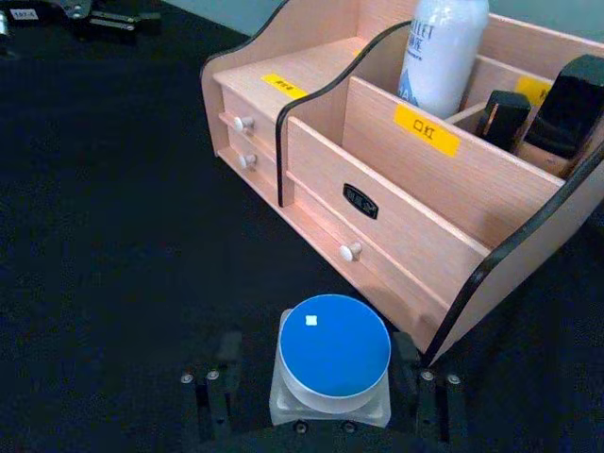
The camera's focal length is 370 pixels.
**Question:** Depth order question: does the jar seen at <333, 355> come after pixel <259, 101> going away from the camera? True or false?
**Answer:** false

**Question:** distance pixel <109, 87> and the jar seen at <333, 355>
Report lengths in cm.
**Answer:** 47.8 cm

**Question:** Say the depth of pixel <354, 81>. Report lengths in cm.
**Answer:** 26.9 cm

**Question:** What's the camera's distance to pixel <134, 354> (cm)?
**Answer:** 23.1 cm

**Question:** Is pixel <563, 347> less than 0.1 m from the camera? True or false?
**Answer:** false

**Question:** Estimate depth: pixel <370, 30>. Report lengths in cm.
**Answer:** 37.8 cm

